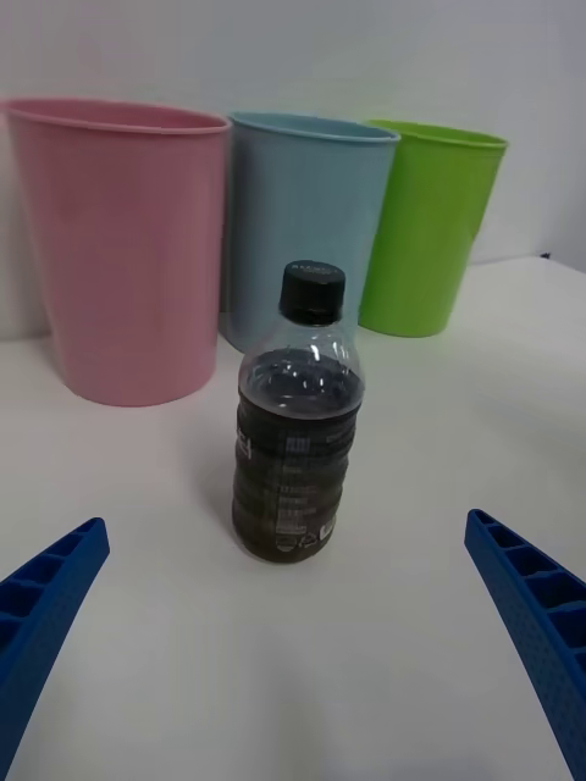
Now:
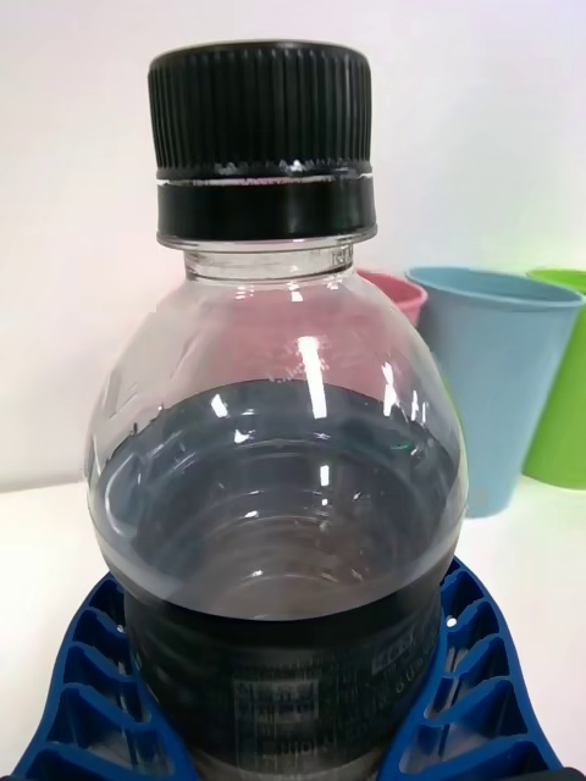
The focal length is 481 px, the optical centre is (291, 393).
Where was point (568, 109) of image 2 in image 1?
out of view
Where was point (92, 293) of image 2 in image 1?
out of view
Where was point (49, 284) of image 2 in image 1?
out of view
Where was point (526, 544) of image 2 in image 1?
hidden
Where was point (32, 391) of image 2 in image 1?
out of view
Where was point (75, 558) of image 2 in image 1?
out of view
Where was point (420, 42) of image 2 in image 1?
out of view
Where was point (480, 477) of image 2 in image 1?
hidden
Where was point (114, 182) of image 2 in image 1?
out of view
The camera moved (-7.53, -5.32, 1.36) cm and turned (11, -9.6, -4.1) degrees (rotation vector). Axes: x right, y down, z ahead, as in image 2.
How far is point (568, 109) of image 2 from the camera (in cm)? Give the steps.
Match in image 1: out of view, so can't triangulate
Estimated depth ~ 51.3 cm
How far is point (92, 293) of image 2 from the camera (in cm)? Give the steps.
Match in image 1: out of view, so can't triangulate
Estimated depth ~ 42.4 cm
